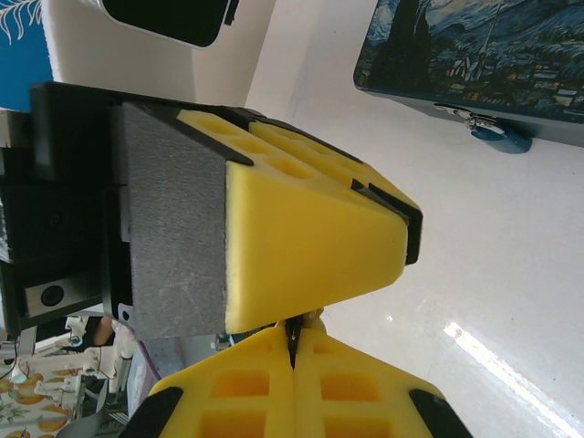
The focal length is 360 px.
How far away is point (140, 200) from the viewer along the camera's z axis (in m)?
0.083

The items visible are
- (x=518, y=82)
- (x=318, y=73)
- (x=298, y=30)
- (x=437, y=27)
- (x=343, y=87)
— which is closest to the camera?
(x=518, y=82)

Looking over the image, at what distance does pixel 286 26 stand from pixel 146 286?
556 mm

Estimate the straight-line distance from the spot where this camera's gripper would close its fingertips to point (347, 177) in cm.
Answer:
4.7

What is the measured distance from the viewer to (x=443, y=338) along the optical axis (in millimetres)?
247

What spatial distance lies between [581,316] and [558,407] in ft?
0.162

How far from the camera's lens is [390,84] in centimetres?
22.1

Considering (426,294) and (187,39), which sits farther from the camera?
(426,294)

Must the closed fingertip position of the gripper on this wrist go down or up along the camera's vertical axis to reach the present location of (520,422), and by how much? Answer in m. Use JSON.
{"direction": "down", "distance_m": 0.081}

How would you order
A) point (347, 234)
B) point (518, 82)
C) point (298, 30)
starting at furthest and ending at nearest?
point (298, 30) → point (518, 82) → point (347, 234)

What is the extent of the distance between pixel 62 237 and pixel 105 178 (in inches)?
0.77

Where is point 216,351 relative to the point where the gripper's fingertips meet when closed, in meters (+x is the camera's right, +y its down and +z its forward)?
(-0.111, 0.165, 0.441)

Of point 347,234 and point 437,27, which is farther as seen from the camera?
point 437,27

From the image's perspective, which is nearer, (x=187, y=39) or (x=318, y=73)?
(x=187, y=39)

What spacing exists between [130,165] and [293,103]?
1.427ft

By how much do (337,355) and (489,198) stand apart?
0.203 m

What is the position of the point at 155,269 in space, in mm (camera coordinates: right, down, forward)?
(-31, 12, 83)

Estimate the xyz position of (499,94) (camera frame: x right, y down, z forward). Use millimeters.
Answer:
(94, -56, 159)

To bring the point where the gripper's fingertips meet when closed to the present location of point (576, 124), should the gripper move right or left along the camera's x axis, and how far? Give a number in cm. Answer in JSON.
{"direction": "right", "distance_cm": 10.6}

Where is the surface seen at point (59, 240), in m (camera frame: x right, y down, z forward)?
(-0.062, 0.006, 0.096)

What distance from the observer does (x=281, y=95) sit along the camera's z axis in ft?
1.726

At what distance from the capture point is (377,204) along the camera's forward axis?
0.263ft

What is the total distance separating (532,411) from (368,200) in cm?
19.7

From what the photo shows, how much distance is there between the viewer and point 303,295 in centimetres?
7.4

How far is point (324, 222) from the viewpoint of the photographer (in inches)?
2.80

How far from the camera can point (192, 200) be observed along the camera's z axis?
73 millimetres

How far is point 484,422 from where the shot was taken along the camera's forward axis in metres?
0.216
